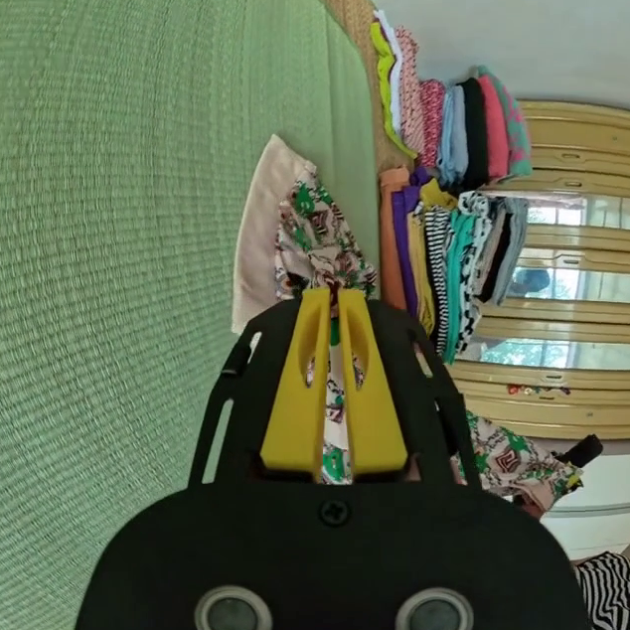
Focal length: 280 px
Find the distance between the spot at pixel column 551, row 404 and the camera.
113.2 centimetres
Is it the spot at pixel column 565, row 405 or the spot at pixel column 90, row 239 that's closer to the camera?
The spot at pixel column 90, row 239
Which of the spot at pixel column 204, row 136 and the spot at pixel column 263, row 381 is at the front, depth-wise?
The spot at pixel column 263, row 381
camera to the spot at pixel column 433, row 171 distance pls
79.4 centimetres
dist the spot at pixel column 263, row 381 to the spot at pixel column 565, row 405?
175.9 centimetres
